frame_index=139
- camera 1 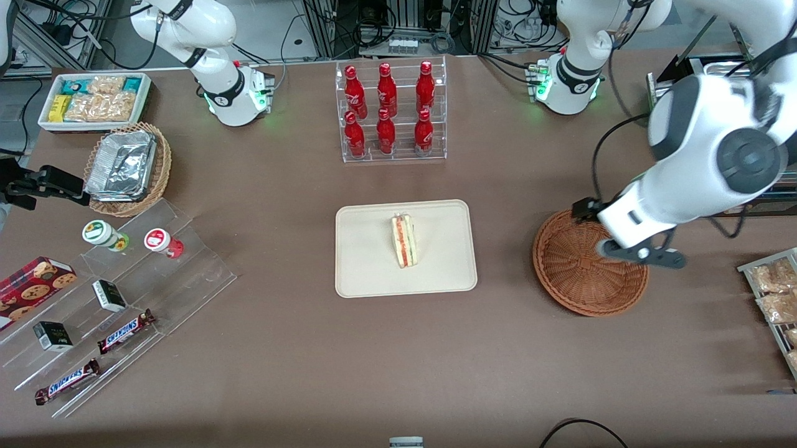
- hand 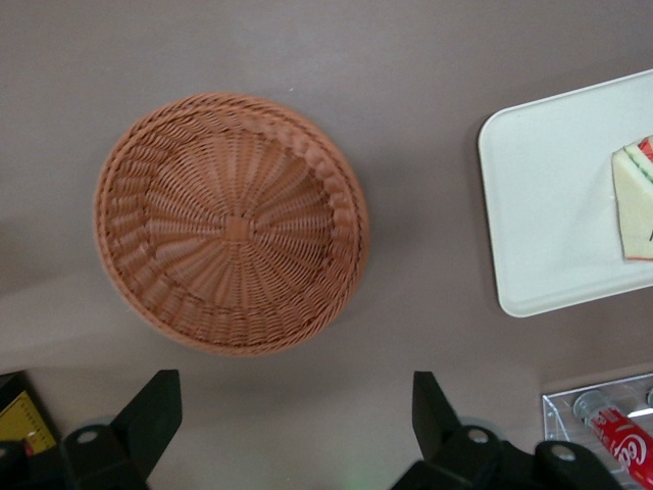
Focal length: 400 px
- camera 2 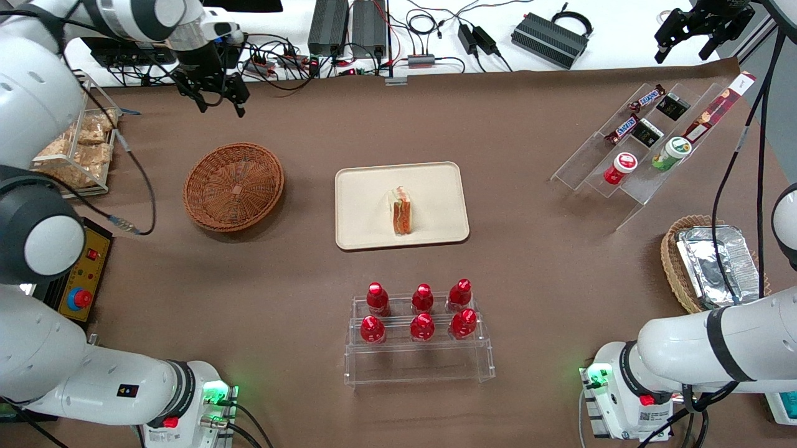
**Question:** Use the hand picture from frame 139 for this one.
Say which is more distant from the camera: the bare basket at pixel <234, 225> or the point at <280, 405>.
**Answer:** the point at <280, 405>

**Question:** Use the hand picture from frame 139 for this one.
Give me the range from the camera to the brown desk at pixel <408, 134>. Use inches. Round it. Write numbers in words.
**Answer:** eighteen inches

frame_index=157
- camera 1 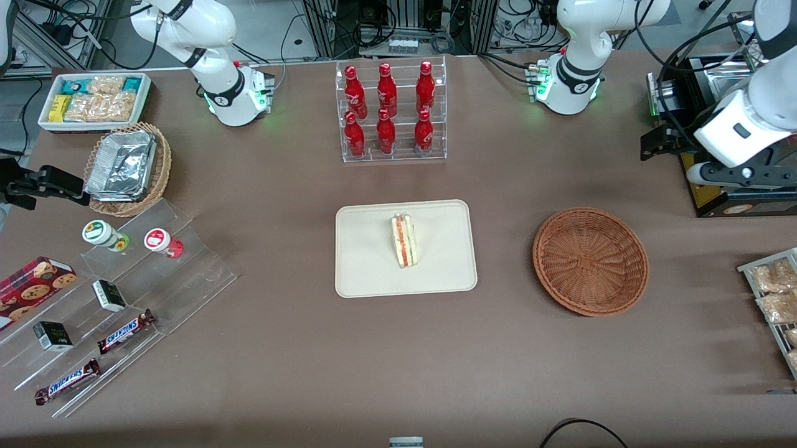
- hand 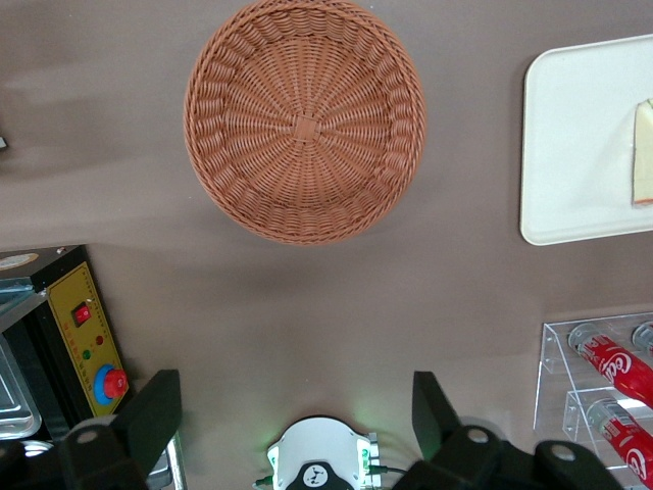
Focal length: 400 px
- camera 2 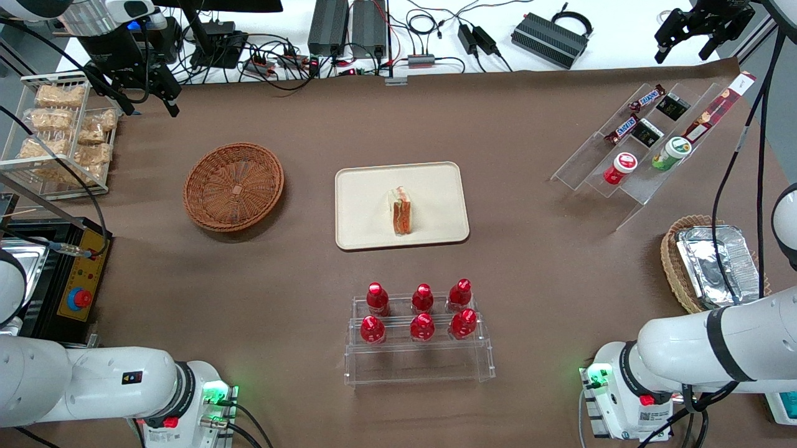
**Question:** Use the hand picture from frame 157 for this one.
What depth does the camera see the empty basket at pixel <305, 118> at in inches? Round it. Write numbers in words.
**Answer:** twenty inches

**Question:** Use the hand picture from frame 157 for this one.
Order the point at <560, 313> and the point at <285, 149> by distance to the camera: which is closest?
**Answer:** the point at <285, 149>

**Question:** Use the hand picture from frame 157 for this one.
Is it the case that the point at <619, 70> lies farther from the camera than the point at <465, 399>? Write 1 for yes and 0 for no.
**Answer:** 0

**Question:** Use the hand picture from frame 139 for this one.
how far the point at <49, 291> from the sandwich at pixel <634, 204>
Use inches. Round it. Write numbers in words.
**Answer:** twenty-eight inches

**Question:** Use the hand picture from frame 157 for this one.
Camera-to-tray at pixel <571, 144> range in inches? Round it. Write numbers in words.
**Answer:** twenty-one inches

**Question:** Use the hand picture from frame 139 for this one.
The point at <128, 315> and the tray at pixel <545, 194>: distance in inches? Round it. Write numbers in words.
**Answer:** twenty-one inches

